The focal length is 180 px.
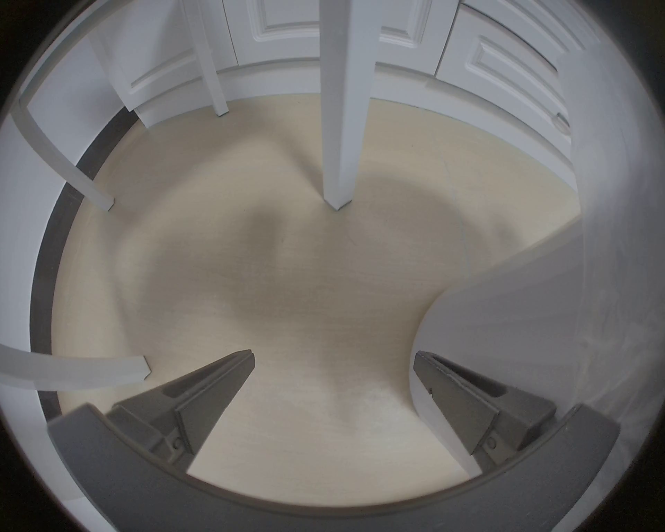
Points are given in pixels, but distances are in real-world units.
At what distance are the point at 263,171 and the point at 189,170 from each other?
0.483ft

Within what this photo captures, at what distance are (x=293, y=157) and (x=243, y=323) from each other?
231 mm

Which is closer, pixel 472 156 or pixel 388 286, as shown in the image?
pixel 388 286

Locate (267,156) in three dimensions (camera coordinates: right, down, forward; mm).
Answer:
(-97, -165, 235)

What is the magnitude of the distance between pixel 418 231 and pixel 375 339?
0.14m

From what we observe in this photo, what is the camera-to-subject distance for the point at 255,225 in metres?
0.20

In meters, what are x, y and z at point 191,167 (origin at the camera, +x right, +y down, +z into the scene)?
(-0.239, -0.169, 0.231)

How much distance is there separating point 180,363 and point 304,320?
0.16 meters

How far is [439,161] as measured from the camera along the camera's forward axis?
24.6cm

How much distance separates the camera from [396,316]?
0.17 meters

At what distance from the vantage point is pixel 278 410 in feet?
0.47

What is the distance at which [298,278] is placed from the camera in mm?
181

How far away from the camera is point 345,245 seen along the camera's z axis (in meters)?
0.20

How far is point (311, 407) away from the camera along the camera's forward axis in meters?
0.14

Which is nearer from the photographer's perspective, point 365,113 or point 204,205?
point 365,113

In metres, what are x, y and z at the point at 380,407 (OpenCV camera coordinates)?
(0.048, 0.140, 0.146)

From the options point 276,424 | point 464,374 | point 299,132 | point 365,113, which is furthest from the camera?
point 299,132

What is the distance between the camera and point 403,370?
158 millimetres

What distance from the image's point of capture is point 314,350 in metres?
0.16

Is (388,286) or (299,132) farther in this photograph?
(299,132)

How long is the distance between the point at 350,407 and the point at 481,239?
267 millimetres

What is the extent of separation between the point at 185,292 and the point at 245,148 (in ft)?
0.77

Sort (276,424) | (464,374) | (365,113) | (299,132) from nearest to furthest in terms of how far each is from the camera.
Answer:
1. (464,374)
2. (365,113)
3. (276,424)
4. (299,132)
